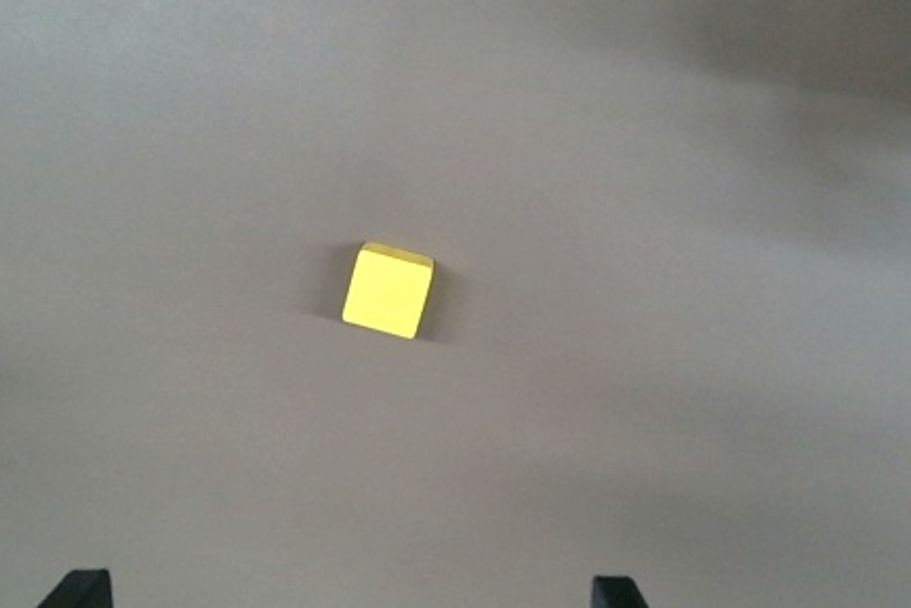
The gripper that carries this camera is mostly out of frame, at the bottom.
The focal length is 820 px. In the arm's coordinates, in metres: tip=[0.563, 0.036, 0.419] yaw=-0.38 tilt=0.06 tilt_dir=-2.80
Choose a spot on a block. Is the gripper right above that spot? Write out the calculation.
Block: pixel (390, 291)
Spot straight below the gripper: (417, 301)
Error right in the image ≈ -0.018 m
Error up in the image ≈ 0.007 m
Image right, in the arm's axes = (cos(yaw), sin(yaw)) = (cos(-0.38), sin(-0.38)) = (0.929, -0.371)
Image up, in the arm's axes = (-sin(yaw), cos(yaw)) = (0.371, 0.929)
Move = error right × image right + error up × image up = -0.018 × (0.929, -0.371) + 0.007 × (0.371, 0.929) = (-0.014, 0.013) m
Target = tip + move = (0.563, 0.036) + (-0.014, 0.013) = (0.549, 0.049) m
Distance to move = √((-0.014)² + 0.013²) = 0.019 m
Lined up (within 0.02 m)? 0.019 < 0.02, so yes
